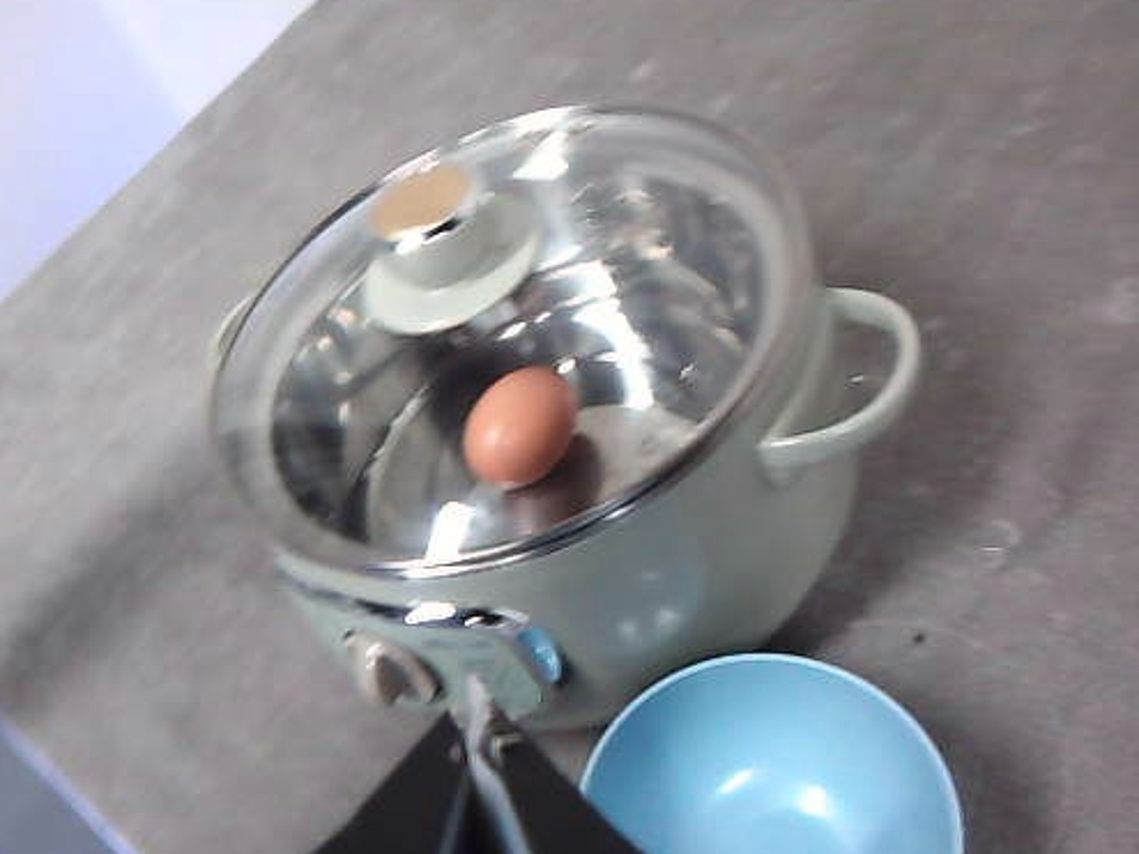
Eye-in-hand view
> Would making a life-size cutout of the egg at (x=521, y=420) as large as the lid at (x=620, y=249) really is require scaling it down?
no
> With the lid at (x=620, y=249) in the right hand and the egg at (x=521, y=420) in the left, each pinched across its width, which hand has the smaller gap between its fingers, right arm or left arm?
left arm
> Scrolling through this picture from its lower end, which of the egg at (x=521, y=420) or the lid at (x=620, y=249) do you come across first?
the egg
